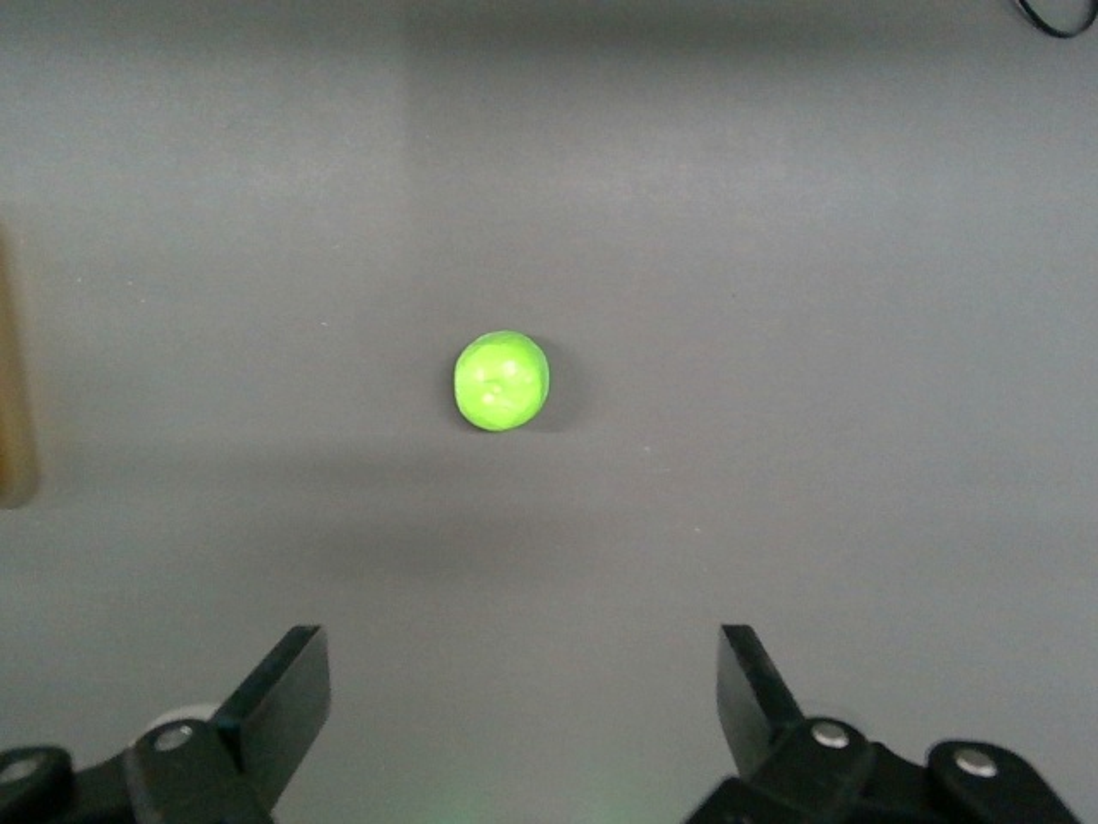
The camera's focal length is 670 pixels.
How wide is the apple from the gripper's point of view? 2.9 inches.
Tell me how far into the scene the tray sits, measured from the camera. 22.6 inches.
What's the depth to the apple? 19.3 inches.
